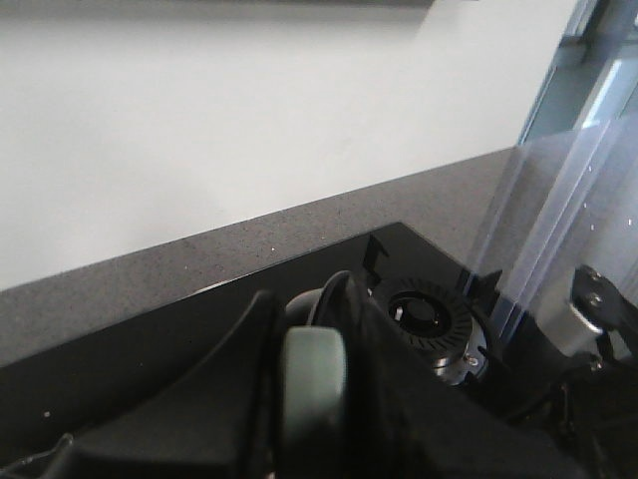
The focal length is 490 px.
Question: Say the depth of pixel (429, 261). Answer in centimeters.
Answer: 66.4 cm

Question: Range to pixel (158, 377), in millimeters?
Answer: 446 mm

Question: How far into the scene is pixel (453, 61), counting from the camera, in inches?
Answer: 30.1 in

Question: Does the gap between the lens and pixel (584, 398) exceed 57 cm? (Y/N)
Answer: N

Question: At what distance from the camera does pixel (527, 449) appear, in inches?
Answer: 2.5 in

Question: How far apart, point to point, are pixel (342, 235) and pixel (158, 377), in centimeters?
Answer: 32.4 cm

